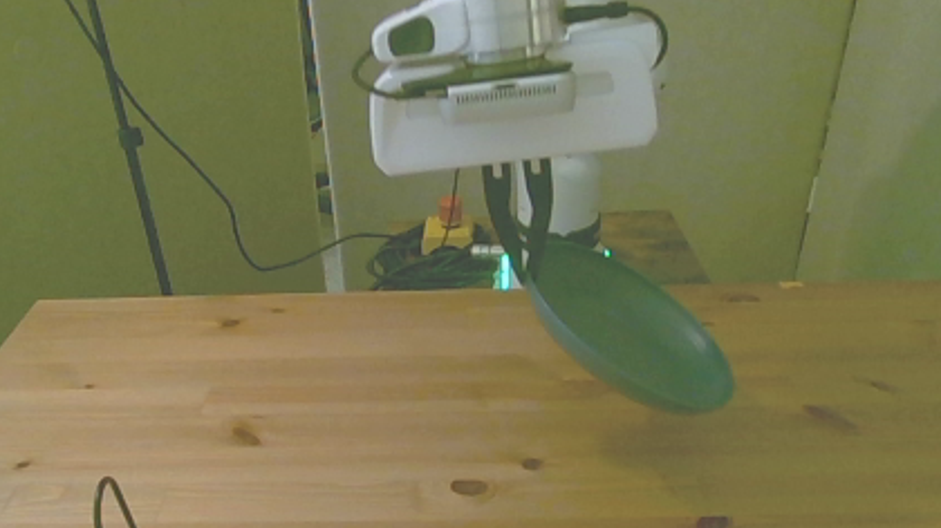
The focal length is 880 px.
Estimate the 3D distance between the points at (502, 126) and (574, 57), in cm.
6.6
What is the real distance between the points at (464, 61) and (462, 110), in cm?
3.3
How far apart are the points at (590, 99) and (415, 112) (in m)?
0.120
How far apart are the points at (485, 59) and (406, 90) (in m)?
0.060
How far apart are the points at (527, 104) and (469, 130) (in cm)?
4.4
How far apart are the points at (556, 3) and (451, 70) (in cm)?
8.0
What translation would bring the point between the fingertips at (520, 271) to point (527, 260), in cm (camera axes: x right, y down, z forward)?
0.3, -0.7, -1.6
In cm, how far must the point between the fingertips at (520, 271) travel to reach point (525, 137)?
11.0
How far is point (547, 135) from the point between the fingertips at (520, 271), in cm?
11.2
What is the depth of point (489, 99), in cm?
60.5
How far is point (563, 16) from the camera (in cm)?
58.1
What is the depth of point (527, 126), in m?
0.609
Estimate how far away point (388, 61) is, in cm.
58.4
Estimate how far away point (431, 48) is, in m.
0.575
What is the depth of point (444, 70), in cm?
58.6
